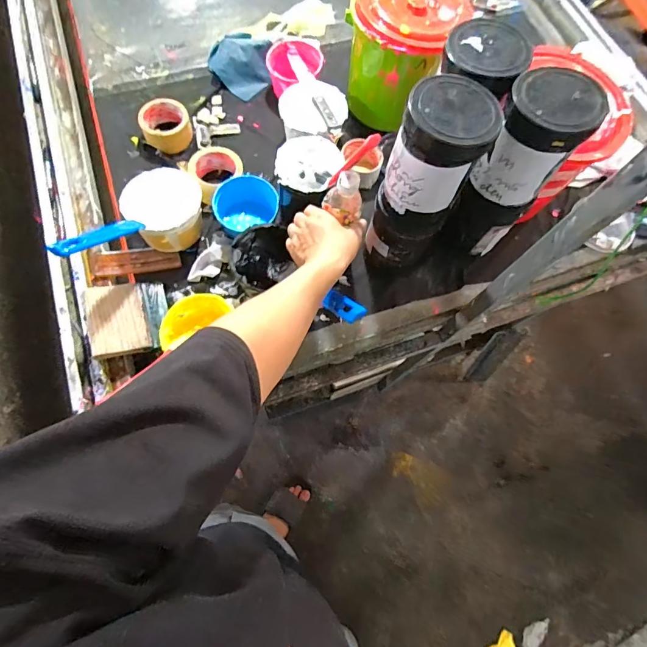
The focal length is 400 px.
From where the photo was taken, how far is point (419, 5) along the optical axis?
0.70 metres

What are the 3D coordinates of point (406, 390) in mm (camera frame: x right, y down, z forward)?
(320, 257, 1527)

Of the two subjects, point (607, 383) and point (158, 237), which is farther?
point (607, 383)

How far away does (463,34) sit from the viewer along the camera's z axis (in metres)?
0.52

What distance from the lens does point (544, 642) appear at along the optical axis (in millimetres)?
1276

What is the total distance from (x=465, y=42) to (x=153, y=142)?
0.59 meters

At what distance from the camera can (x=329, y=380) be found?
2.623 ft

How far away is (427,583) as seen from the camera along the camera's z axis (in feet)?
4.21

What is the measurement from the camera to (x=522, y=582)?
1368mm

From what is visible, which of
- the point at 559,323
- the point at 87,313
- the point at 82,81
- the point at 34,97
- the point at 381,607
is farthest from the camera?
the point at 559,323

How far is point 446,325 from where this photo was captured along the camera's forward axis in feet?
2.55

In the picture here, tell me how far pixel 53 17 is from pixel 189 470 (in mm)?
1204

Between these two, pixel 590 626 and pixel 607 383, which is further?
pixel 607 383

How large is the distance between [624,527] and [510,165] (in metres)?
1.44

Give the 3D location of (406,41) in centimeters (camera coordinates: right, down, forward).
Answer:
(14.0, -48.0, 67.4)

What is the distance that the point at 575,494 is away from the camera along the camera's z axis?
1.40 m

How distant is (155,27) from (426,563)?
66.79 inches

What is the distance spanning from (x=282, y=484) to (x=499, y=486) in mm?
808

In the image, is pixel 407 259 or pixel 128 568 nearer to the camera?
pixel 128 568

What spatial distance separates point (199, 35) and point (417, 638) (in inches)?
70.91

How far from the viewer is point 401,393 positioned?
1524 millimetres

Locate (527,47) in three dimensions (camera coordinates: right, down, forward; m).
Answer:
(0.262, -0.355, 0.511)

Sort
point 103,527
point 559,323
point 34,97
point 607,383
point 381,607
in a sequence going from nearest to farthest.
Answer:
point 103,527 → point 34,97 → point 381,607 → point 607,383 → point 559,323
